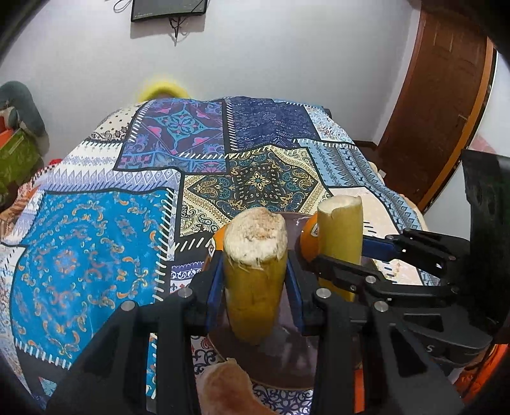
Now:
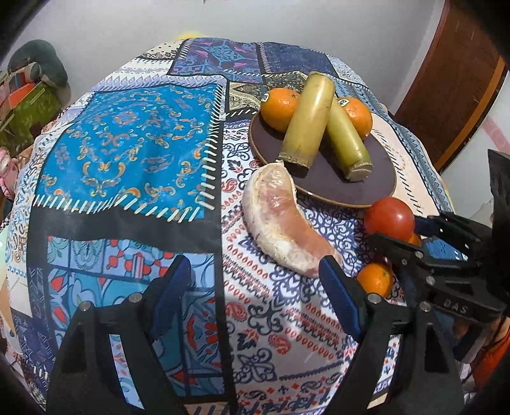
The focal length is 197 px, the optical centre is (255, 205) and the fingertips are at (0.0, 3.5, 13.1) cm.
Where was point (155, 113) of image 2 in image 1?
[94, 256]
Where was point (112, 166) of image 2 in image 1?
[67, 332]
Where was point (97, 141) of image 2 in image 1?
[46, 297]
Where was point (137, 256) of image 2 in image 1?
out of view
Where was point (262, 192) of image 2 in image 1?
[215, 394]
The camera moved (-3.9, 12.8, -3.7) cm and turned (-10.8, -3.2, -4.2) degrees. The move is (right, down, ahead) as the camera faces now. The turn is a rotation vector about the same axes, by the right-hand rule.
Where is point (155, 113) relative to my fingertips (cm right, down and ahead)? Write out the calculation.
Same point in image 1: (94, 256)
Lens distortion: too large to triangulate
Depth: about 20.7 cm
Right of the camera: about -12.7 cm
Down from the camera: about -11.8 cm
From the fingertips = (right, down, depth) - fingertips = (-12.7, -11.8, 20.7) - (0.0, 3.5, 13.1) = (-12.7, -15.3, 7.6) cm
Between the fingers? no
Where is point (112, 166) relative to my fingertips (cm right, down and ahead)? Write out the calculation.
Same point in image 1: (67, 332)
Lens distortion: too large to triangulate
Depth: about 15.5 cm
Right of the camera: about -14.4 cm
Down from the camera: about -3.9 cm
From the fingertips = (right, down, depth) - fingertips = (-14.4, -3.9, 15.5) - (0.0, 3.5, 13.1) = (-14.4, -7.4, 2.4) cm
Between the fingers? no
